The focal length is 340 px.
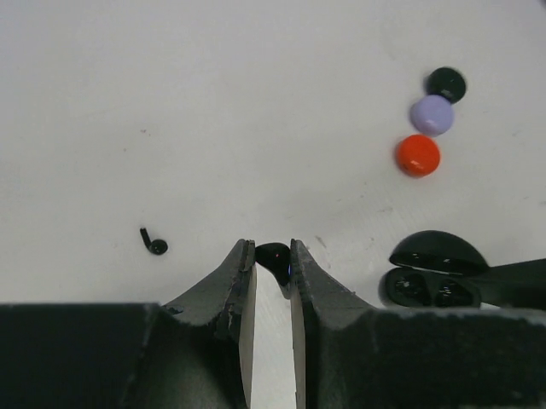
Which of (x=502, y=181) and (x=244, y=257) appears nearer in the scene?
(x=244, y=257)

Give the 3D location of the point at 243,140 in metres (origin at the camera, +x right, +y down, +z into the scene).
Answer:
(-0.032, -0.073, 0.362)

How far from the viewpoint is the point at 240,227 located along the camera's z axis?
1.100 feet

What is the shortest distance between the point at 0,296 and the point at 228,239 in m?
0.201

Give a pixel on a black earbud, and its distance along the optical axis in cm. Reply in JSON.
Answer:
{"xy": [275, 256], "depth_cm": 14.5}

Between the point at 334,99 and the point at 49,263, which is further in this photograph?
the point at 334,99

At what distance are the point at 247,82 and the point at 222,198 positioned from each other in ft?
0.466

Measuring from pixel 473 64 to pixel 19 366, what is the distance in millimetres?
551

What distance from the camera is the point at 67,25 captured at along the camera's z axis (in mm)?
364

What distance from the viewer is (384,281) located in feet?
0.564

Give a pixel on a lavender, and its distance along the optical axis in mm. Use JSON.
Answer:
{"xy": [432, 114], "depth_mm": 389}

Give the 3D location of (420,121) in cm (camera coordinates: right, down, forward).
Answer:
(17.3, -10.2, 39.3)

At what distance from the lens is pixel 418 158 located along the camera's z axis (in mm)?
370

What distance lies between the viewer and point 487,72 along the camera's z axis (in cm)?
44.7

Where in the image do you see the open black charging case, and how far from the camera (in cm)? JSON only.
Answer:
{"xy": [426, 274], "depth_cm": 16.8}

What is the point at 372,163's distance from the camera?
1.247 ft

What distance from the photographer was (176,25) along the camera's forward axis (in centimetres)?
38.7

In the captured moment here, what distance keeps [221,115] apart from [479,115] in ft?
1.071

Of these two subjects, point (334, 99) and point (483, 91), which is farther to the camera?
point (483, 91)

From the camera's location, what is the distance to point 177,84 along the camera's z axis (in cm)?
36.6
